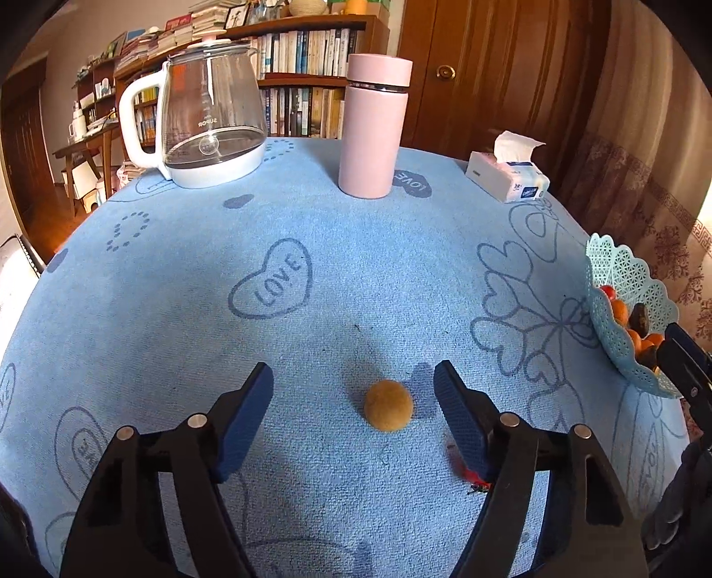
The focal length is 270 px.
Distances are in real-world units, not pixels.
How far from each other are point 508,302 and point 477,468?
18.0 cm

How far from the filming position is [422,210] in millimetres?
287

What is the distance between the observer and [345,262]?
8.57 inches

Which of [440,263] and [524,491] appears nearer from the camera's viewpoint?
[524,491]

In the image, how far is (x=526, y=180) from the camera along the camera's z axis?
0.33m

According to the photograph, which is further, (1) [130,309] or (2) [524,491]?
(1) [130,309]

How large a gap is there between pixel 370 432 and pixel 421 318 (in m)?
0.09

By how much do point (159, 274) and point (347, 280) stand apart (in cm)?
15.7

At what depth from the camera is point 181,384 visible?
0.437 feet

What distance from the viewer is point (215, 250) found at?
0.21 meters

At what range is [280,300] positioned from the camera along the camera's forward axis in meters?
0.18

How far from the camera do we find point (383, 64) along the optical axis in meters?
0.18

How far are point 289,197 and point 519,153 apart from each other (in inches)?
14.29

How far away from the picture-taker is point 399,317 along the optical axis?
187mm

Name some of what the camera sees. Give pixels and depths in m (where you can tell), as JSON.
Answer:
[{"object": "small tan round fruit", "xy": [388, 406], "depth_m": 0.125}, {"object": "basket", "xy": [631, 285]}, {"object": "tissue box", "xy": [510, 177], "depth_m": 0.316}, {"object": "pink flask", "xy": [372, 128], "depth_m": 0.237}, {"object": "red cherry tomato", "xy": [473, 475]}, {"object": "glass kettle", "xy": [209, 116]}]

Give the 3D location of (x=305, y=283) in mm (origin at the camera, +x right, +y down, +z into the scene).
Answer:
(-35, -7, 198)

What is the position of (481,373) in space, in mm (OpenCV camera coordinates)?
(85, 53, 162)

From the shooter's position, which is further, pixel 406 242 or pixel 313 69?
pixel 313 69
